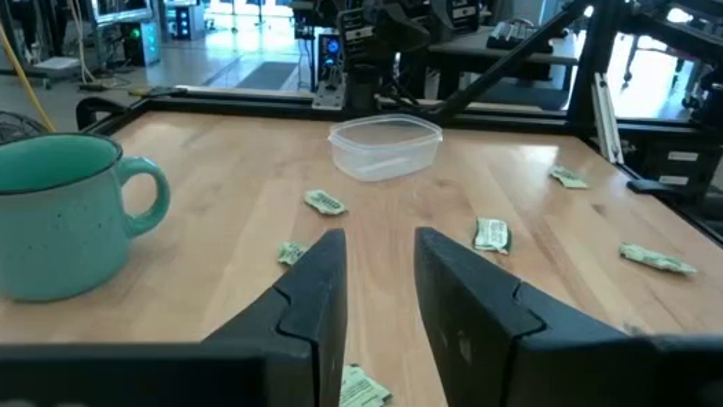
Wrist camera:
(1) Which border of the frame, left or right, lies furthest from the handle?
A. right
B. left
Solution: A.
(2) Treated as a south-up map, would the handle lie to the north of the mug?
A. yes
B. no
Solution: B.
(3) If a perception system reported the mug's side relative to the gripper in the camera view with left and right swapped by a bug, which side would it report, left or right?
A. left
B. right
Solution: B.
(4) If the two vertical halves of the frame changed places, would the handle be found to the left of the centre line?
A. yes
B. no
Solution: B.
